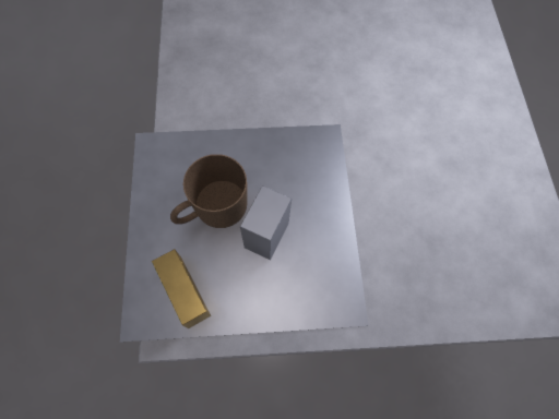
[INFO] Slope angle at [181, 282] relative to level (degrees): 0°
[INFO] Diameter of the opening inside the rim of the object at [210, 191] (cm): 9 cm
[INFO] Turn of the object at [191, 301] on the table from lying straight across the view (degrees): 60°
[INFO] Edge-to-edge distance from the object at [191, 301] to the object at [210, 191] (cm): 4 cm
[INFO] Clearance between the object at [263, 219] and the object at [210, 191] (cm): 2 cm
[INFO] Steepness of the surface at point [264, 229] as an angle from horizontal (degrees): 1°
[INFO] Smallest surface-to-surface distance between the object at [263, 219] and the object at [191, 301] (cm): 9 cm
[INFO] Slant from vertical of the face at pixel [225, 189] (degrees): 90°
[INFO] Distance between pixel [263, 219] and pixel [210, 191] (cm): 15 cm
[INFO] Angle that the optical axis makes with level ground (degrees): 68°
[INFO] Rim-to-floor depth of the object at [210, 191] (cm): 8 cm
